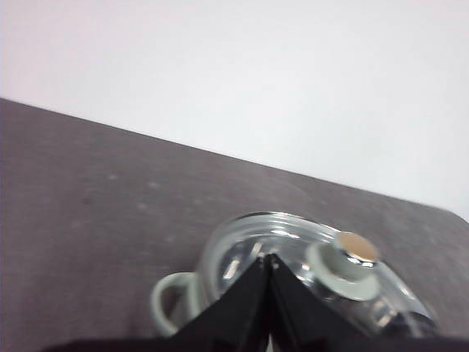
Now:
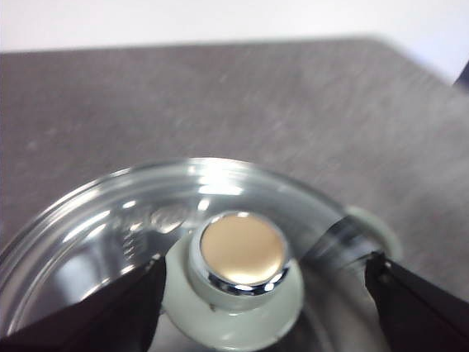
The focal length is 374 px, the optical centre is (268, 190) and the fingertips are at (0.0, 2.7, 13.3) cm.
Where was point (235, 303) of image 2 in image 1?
[347, 270]
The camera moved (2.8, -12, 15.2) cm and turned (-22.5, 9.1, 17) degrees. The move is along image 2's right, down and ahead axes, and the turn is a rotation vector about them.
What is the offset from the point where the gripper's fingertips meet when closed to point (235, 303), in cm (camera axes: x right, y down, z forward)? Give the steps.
In image 1: (347, 270)
Lens distortion: small
Corrected for the turn = (347, 270) rotated by (22.5, -9.1, -17) degrees = (284, 105)
Disparity in y = 105 - 303 = -198 px
Pixels from centre = 105 - 190 = -85 px
Depth = (focal length * move down - pixels from centre * move ahead) / disparity = (374 * (-12) - (-85) * 15.2) / (-198) = (-4488 - (-1292)) / (-198) = -3196 / (-198) = 16.1 cm
Right of the camera = (x - centre x) * depth / focal length = (235 - 268) * 16.1 / 374 = -1.4 cm
Down from the camera = (y - centre y) * depth / focal length = (303 - 190) * 16.1 / 374 = 4.9 cm
Offset = (right, down, depth) - fingertips = (-1.4, 4.9, 16.1) - (0.0, 2.7, 13.3) = (-1.4, 2.2, 2.8) cm
Would the fingertips close on that exact spot? no
